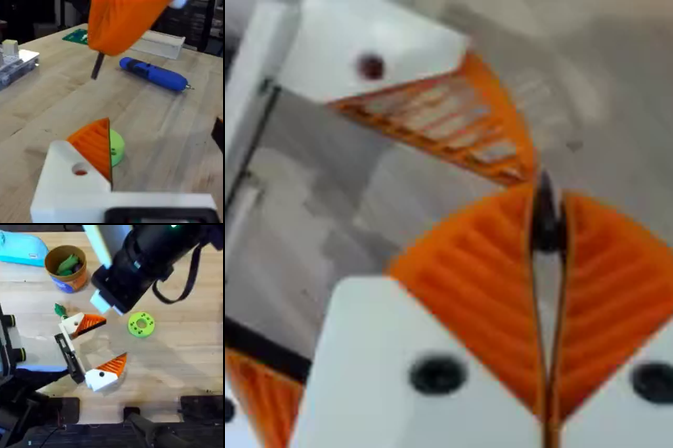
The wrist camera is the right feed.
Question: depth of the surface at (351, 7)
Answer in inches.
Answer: About 9.4 in.

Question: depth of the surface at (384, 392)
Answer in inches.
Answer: About 4.7 in.

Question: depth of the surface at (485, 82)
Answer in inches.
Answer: About 10.0 in.

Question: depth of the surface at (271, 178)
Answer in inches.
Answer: About 17.9 in.

